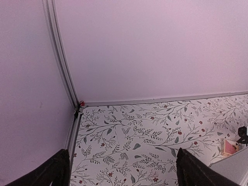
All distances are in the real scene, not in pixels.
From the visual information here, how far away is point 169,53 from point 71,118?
1.675ft

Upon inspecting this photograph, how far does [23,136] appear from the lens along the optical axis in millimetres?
251

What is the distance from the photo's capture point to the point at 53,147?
385mm

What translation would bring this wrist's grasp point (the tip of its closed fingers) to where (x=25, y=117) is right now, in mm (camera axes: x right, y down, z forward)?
(-248, 16, 175)

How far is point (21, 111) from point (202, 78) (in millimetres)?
706

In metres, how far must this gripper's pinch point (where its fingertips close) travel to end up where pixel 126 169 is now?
0.328

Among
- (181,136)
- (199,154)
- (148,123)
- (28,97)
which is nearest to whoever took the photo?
(28,97)

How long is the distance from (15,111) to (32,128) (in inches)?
3.20

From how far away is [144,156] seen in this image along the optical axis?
1.285 feet

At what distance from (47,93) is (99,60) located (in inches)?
8.98

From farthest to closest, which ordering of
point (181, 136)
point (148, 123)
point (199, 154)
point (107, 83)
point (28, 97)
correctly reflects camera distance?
1. point (107, 83)
2. point (148, 123)
3. point (181, 136)
4. point (199, 154)
5. point (28, 97)

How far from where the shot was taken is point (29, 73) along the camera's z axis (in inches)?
11.75

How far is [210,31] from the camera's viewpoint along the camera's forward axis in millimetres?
413

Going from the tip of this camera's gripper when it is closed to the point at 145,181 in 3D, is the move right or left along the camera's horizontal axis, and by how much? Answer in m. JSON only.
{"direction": "right", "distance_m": 0.069}

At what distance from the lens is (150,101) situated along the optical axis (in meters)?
0.592

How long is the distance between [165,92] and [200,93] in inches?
8.15

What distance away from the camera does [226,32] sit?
0.410 m

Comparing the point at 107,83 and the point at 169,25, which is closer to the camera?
the point at 169,25

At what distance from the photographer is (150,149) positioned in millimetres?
413

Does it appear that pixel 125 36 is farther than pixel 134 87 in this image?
No

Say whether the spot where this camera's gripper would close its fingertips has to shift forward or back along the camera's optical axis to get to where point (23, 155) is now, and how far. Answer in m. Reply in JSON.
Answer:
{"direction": "forward", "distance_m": 0.139}

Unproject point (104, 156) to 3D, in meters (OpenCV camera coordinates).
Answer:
(-0.059, 0.217, 0.398)

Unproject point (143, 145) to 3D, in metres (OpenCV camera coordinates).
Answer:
(0.072, 0.187, 0.425)

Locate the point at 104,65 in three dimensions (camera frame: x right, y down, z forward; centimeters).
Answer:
(-7.1, -10.1, 50.4)

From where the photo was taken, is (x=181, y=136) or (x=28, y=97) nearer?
(x=28, y=97)

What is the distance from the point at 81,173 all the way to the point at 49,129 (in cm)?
17.7

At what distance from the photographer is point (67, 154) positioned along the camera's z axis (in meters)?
0.091
